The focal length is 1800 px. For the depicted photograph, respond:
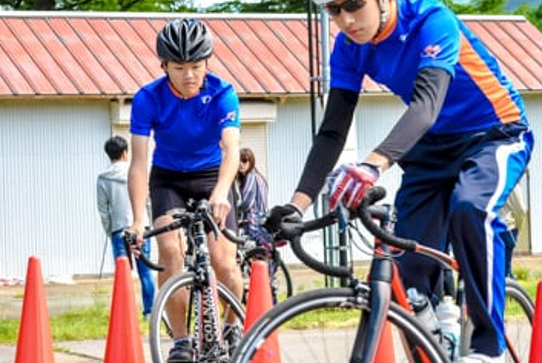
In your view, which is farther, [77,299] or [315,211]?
[315,211]

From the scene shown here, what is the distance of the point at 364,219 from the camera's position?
18.7ft

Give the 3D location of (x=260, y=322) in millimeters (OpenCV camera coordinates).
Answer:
(-33, 430, 5508)

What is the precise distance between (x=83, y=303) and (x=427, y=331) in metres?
16.5

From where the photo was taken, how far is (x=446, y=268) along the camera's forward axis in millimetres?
6322

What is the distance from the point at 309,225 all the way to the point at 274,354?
508mm

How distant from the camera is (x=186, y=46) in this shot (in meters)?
9.45

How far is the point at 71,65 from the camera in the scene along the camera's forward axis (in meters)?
31.3

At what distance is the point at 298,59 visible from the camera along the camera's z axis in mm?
33162

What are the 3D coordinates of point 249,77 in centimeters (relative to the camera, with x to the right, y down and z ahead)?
(-38, -184, 3205)

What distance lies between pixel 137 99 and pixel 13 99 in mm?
21025

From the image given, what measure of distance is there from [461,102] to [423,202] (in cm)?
38

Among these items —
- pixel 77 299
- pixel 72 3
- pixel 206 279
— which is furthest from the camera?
pixel 72 3

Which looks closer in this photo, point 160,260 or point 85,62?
point 160,260

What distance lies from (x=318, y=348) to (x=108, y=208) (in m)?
12.3

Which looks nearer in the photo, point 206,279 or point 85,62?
point 206,279

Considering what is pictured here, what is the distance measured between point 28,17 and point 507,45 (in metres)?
9.32

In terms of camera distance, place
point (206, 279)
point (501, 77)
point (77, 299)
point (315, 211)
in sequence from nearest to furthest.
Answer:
point (501, 77) < point (206, 279) < point (77, 299) < point (315, 211)

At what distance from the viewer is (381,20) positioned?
20.4 ft

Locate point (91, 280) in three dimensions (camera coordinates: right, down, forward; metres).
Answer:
(-3.04, 1.68, 30.57)

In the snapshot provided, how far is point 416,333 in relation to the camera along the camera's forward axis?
19.1 ft

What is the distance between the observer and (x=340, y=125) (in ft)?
20.8

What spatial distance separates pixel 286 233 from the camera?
570cm
